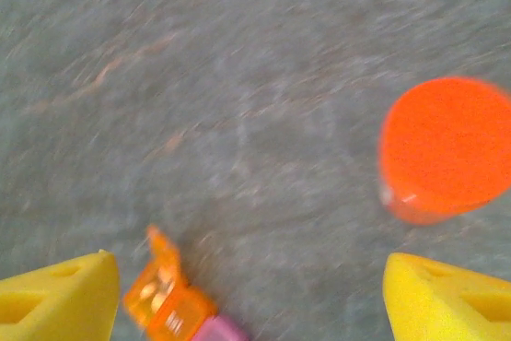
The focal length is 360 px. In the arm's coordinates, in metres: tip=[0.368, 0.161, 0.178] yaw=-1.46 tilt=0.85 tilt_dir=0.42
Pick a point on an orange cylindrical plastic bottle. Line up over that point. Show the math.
Orange cylindrical plastic bottle: at (454, 149)
Where the gripper would land: (332, 267)
Offset right in the picture ≈ 0.063 m
Offset up in the picture ≈ 0.042 m
Picture right, in the arm's axes = (cos(yaw), sin(yaw)) = (cos(-1.46), sin(-1.46)) = (0.111, -0.994)
Picture up, in the arm's axes = (-sin(yaw), cos(yaw)) = (0.994, 0.111)
Move = offset right × picture right + offset up × picture up = 0.063 × (0.111, -0.994) + 0.042 × (0.994, 0.111) = (0.049, -0.058) m
New position = tip + move = (0.368, 0.161) + (0.049, -0.058) = (0.417, 0.103) m
Length of the move = √(0.049² + (-0.058)²) = 0.076 m
Lined up to begin with (within 0.02 m)? 0.076 ≥ 0.02, so no
